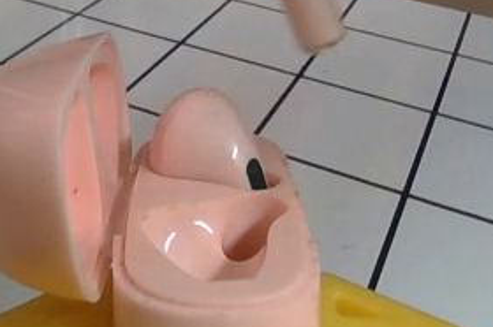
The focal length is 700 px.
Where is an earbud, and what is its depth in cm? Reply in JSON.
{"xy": [201, 141], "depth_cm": 8.5}
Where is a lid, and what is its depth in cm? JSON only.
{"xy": [37, 146], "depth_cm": 6.1}
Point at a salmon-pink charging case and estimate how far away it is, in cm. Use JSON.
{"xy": [213, 264], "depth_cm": 7.3}
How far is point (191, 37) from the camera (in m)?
0.57
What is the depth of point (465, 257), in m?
0.37
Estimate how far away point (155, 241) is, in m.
0.07
